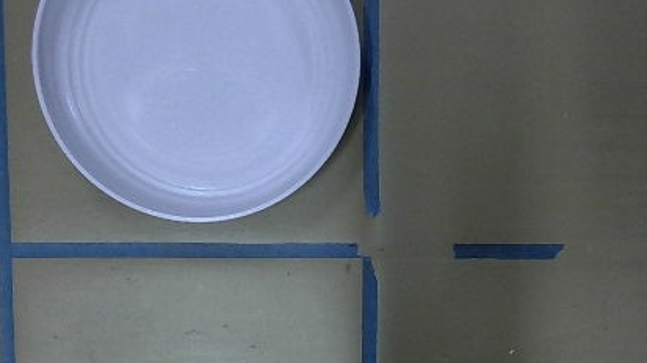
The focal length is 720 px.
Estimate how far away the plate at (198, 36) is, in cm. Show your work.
Physical size: about 20.2 cm
Edge pixels: (32, 57), (359, 57)
Size in pixels = 359 - 32 = 327 px
Depth = focal length * physical size / size in pixels = 720 * 20.2 / 327 = 44.5 cm
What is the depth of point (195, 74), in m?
0.467
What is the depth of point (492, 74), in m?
0.478
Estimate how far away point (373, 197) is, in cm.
48.2
